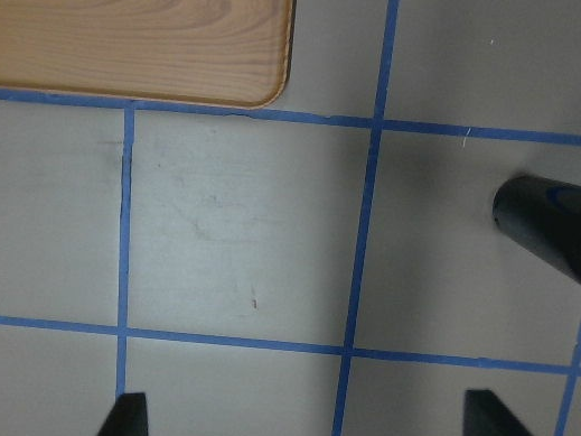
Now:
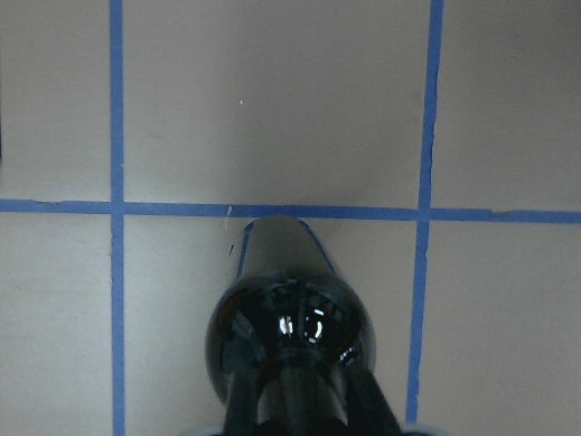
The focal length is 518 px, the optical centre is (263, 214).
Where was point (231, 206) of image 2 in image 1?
[470, 128]
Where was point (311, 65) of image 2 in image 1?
[554, 15]
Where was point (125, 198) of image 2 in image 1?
[385, 117]
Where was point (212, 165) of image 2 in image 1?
[459, 93]
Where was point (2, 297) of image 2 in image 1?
[276, 190]
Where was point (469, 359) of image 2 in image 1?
out of view
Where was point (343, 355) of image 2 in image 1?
moved
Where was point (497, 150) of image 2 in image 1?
out of view
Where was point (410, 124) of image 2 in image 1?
out of view
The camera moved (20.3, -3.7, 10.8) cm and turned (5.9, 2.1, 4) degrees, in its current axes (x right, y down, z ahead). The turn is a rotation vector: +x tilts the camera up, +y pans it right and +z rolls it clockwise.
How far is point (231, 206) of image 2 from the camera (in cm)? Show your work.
Match in image 1: (470, 128)
Lens distortion: small
Without the rotation = (470, 128) rotated by (-5.9, -2.1, -4) degrees = (441, 170)
Shift in x = 441 - 231 = 210 px
Pixels from centre = 441 - 263 = 178 px
Depth = (focal length × move right - pixels from centre × move ahead) / shift = (518 × 20.3 - 178 × 10.8) / 210 = (10515.4 - 1922.4) / 210 = 8593 / 210 = 40.9 cm
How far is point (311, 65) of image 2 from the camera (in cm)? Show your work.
Match in image 1: (554, 15)
Lens distortion: small
Without the rotation = (554, 15) rotated by (-5.9, -2.1, -4) degrees = (508, 59)
Shift in x = 508 - 311 = 197 px
Pixels from centre = 508 - 263 = 245 px
Depth = (focal length × move right - pixels from centre × move ahead) / shift = (518 × 20.3 - 245 × 10.8) / 197 = (10515.4 - 2646) / 197 = 7869.4 / 197 = 39.9 cm
